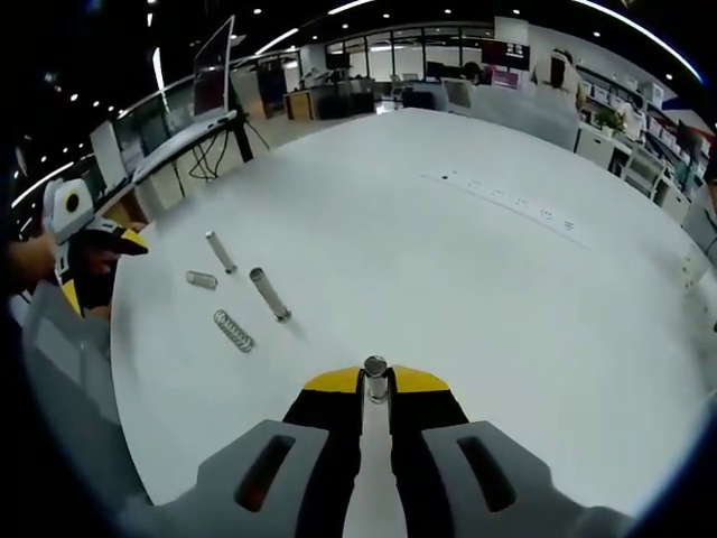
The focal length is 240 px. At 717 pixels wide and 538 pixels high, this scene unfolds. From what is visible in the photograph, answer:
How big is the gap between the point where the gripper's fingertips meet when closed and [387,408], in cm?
4.1

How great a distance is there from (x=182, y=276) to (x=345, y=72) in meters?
5.66

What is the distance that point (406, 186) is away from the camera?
0.35 metres

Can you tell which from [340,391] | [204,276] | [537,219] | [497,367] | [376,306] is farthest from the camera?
[537,219]

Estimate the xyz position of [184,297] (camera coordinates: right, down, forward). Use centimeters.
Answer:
(-22.7, 3.9, 22.6)

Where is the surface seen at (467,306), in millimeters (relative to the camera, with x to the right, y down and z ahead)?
(87, 36, 195)

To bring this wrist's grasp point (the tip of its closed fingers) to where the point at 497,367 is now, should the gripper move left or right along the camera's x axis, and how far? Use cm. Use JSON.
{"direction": "right", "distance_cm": 9.6}

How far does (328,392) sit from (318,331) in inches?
4.43

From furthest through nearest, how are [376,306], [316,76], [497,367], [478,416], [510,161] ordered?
[316,76], [510,161], [376,306], [497,367], [478,416]

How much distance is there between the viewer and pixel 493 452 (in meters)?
0.04

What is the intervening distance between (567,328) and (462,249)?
144mm

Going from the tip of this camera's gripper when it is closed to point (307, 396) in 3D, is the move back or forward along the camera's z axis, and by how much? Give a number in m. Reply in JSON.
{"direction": "back", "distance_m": 0.047}

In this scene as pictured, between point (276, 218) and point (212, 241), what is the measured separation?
121mm

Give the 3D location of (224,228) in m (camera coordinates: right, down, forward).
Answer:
(-0.226, -0.059, 0.321)

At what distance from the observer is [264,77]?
154.43 inches

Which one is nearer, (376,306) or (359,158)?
(376,306)

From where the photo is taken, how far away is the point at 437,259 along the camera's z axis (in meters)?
0.24

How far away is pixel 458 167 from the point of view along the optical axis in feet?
1.31

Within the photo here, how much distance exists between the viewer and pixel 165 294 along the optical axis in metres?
0.23

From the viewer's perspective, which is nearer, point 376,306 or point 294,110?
point 376,306

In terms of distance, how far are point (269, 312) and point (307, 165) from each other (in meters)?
0.36

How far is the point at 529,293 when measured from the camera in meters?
0.20

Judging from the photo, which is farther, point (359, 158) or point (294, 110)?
point (294, 110)

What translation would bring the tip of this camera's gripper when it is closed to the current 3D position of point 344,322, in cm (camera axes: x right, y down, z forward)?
(-2.4, -1.4, 7.0)

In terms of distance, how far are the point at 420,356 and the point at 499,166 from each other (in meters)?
0.43

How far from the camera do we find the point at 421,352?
6.72 inches

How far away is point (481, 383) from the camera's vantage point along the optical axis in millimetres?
146
